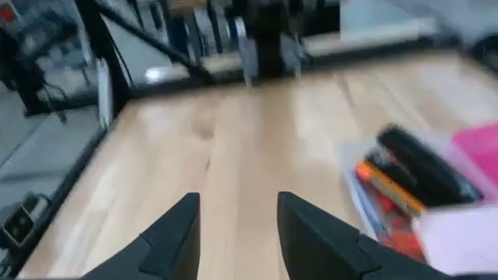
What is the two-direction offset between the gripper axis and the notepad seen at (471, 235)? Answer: The gripper should go 226 millimeters right and 117 millimeters down.
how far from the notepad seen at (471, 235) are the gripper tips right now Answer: Something like 297 millimeters.
